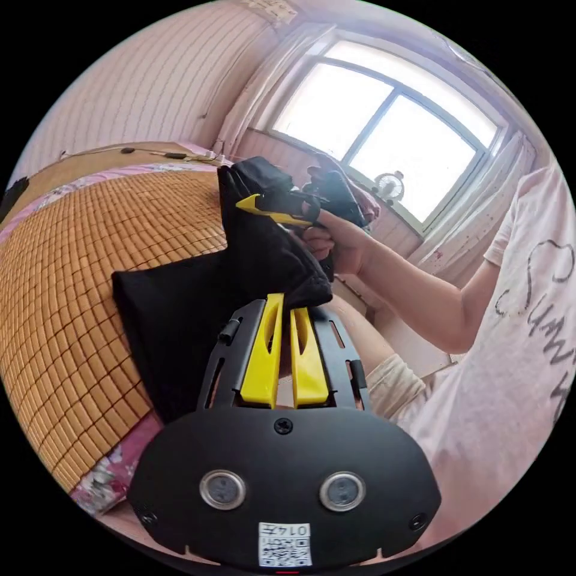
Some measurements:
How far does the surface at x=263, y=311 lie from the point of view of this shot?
10.3 cm
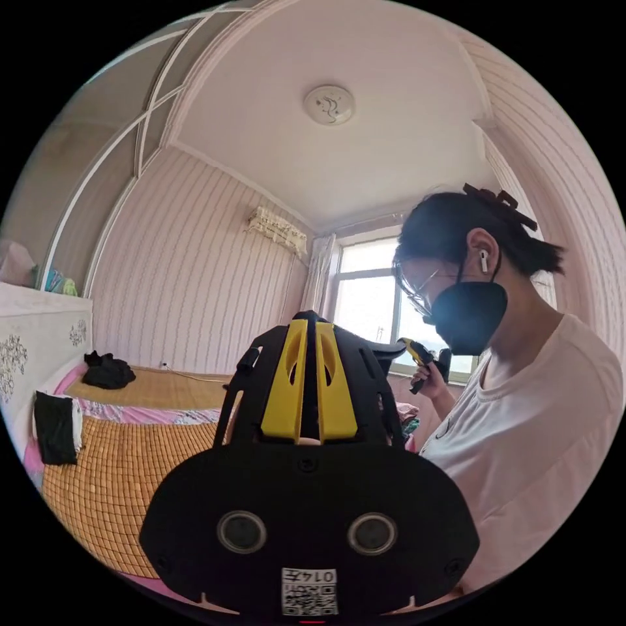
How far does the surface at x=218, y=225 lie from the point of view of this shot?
186.5 cm
